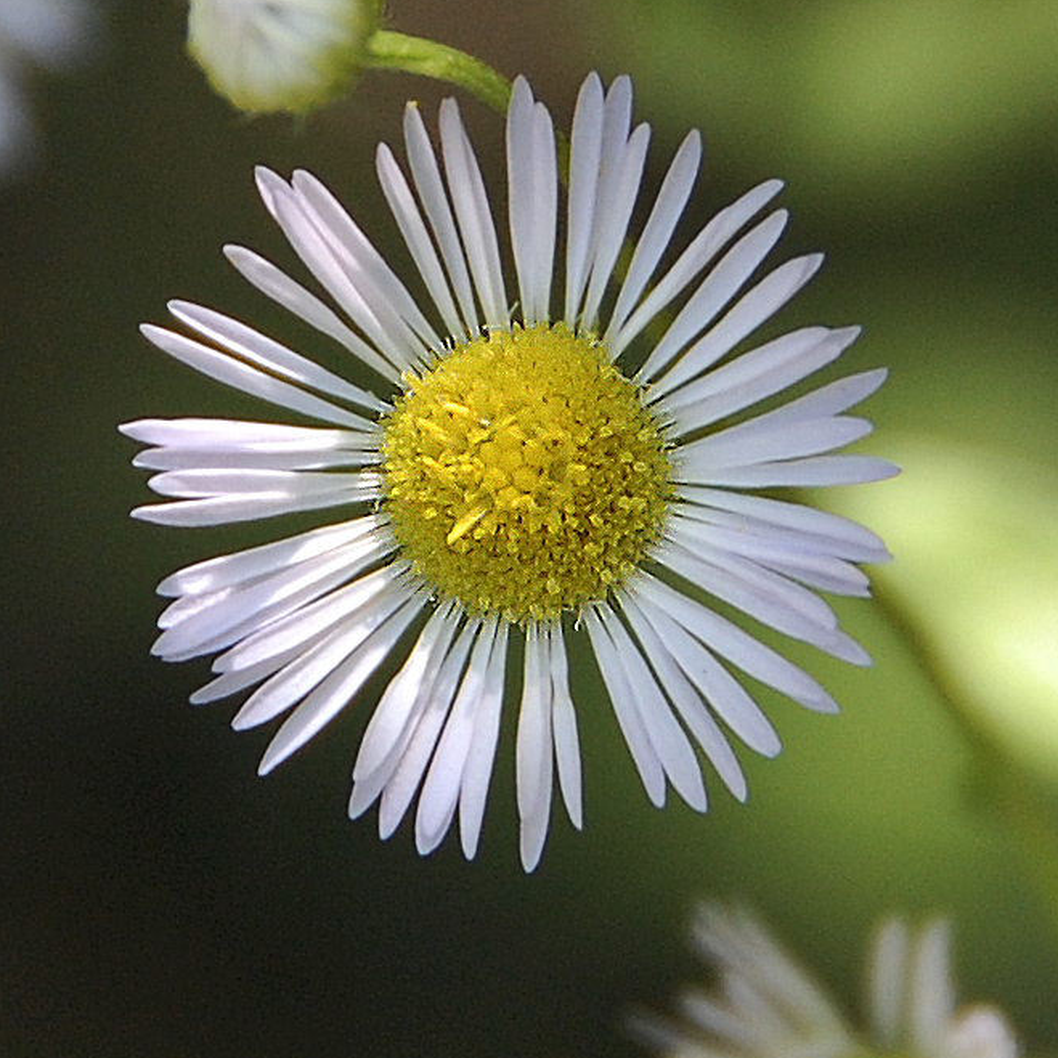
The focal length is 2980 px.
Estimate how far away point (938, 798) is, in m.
0.090
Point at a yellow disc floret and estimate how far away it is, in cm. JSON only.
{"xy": [524, 474], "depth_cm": 6.6}
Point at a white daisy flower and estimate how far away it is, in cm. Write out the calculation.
Position in the image: (520, 474)
Edges: (238, 718), (816, 256)
Size in the image = √((816 - 238)² + (718 - 256)²) = 740 px
True size ≈ 1.6 cm
Distance = focal length × true size / size in the image = 2980 × 1.6 / 740 = 6.4 cm
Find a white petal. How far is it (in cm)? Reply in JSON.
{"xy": [581, 195], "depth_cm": 6.2}
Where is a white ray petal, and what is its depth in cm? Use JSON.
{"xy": [532, 198], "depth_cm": 6.3}
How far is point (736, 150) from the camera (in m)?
0.103
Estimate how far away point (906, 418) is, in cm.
9.8
